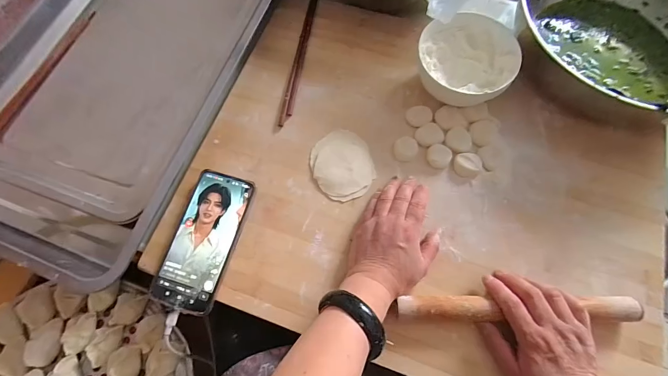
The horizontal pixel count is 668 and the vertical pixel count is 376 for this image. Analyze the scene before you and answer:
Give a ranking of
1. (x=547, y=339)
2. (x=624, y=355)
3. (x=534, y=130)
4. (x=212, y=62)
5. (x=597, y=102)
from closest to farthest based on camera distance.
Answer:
1. (x=547, y=339)
2. (x=624, y=355)
3. (x=597, y=102)
4. (x=534, y=130)
5. (x=212, y=62)

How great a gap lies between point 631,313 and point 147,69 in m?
0.692

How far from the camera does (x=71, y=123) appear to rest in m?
0.482

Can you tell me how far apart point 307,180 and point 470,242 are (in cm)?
21.6

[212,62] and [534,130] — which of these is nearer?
[534,130]

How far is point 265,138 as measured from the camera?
1.468 feet

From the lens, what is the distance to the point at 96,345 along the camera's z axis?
0.404 m

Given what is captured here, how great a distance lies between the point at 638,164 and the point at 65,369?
0.774 m

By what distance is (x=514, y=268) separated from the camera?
379 mm

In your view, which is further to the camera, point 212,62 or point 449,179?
point 212,62

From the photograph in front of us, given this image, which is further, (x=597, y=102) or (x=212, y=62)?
(x=212, y=62)

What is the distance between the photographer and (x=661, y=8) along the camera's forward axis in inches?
19.61

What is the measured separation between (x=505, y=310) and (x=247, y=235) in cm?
29.9

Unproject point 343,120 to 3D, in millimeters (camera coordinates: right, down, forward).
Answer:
(14, -95, 455)

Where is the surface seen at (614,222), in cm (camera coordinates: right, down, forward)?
(34.5, 4.2, 39.8)

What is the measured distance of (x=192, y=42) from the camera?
511mm

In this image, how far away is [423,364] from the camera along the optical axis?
353 millimetres

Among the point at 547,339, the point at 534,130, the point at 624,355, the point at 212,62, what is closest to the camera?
the point at 547,339

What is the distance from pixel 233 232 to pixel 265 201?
2.14 inches

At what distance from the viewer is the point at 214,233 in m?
0.392

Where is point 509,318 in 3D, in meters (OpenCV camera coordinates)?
(0.181, 0.134, 0.334)

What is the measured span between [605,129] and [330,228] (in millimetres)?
402

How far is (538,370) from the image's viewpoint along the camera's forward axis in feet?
1.028
